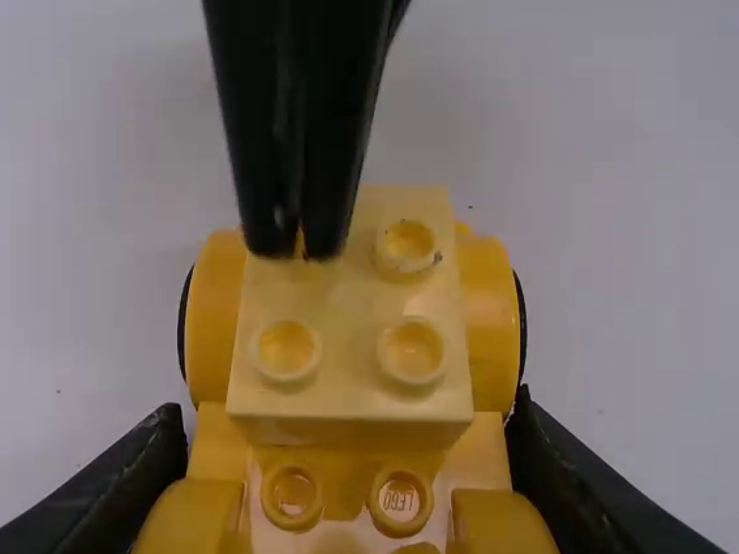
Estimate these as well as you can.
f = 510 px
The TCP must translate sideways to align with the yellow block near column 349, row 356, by 0.2 cm to the right.
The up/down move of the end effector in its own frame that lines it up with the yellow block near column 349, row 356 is 2.9 cm up.
